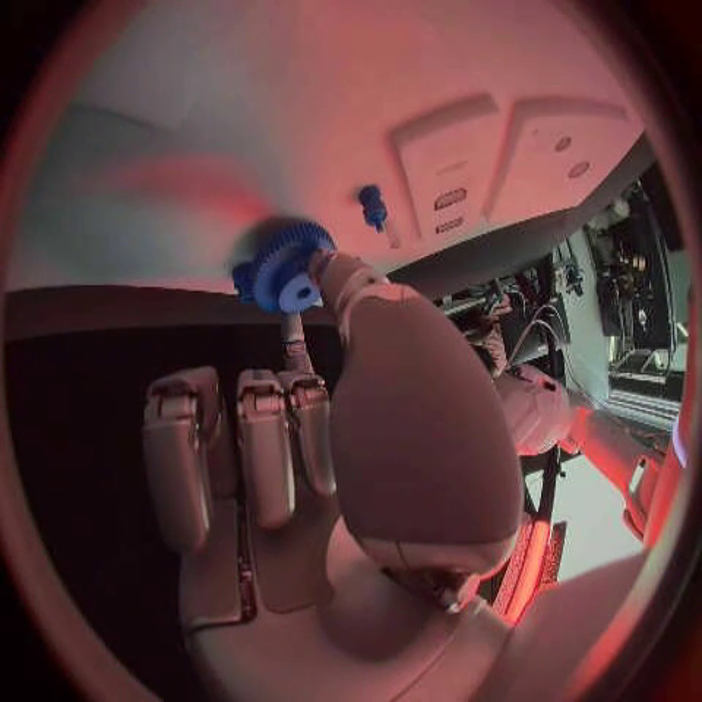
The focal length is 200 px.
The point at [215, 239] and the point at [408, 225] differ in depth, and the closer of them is the point at [215, 239].
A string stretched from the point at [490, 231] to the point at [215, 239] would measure 10.3 inches.
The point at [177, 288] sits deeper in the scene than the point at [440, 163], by 1.6 inches.
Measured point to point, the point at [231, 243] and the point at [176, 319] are 5.6 inches apart.
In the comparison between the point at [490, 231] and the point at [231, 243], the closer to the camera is the point at [231, 243].
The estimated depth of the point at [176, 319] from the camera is 6.8 inches.
